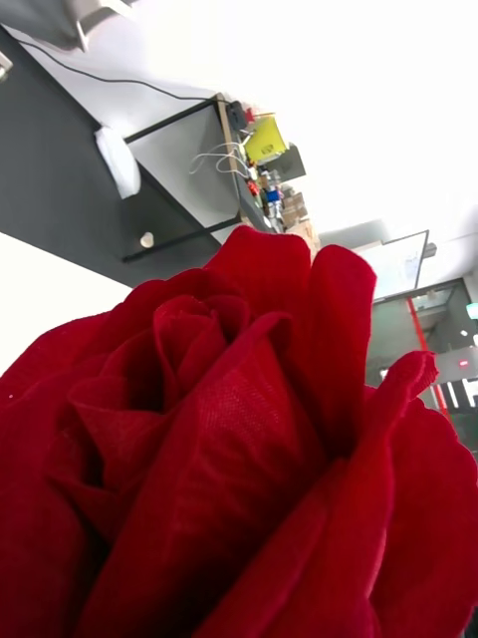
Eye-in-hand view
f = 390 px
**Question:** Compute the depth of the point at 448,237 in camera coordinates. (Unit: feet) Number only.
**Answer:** 12.9

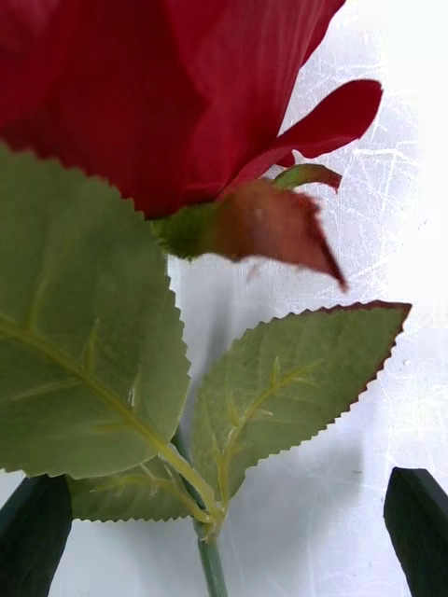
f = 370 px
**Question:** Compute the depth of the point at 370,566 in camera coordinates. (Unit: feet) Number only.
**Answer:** 0.4

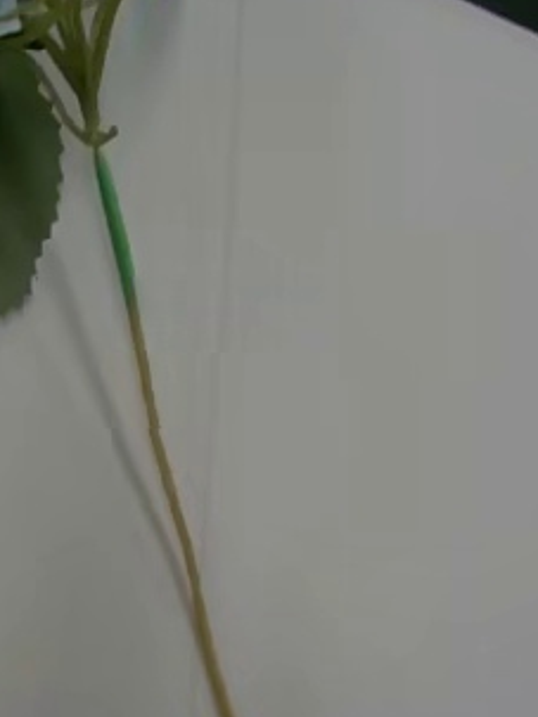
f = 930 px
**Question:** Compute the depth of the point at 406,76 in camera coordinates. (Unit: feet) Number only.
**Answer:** 1.1

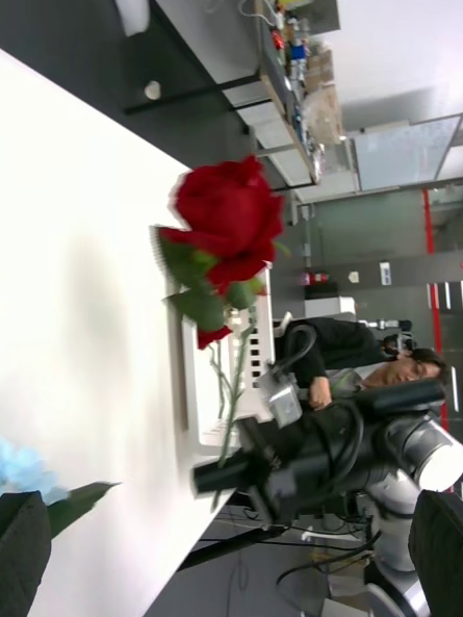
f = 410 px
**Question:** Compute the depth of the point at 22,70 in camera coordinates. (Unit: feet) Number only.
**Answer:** 1.5

